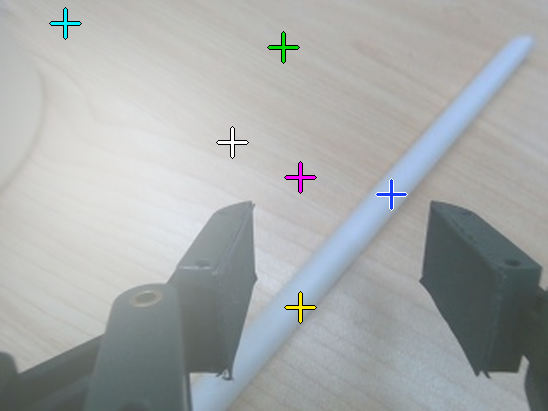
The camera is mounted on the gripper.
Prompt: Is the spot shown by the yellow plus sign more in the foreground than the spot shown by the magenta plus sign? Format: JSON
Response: {"value": true}

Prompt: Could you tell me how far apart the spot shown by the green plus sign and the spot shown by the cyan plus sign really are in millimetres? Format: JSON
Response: {"value_mm": 110}

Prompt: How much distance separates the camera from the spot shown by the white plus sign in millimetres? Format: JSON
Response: {"value_mm": 162}

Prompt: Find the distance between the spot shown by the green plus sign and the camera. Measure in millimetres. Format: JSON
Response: {"value_mm": 186}

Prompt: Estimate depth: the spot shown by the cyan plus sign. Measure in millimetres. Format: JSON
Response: {"value_mm": 197}

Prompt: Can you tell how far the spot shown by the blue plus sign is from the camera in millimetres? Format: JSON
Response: {"value_mm": 141}

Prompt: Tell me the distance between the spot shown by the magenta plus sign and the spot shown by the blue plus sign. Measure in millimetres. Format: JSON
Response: {"value_mm": 37}

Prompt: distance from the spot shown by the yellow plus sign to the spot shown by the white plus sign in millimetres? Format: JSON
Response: {"value_mm": 76}

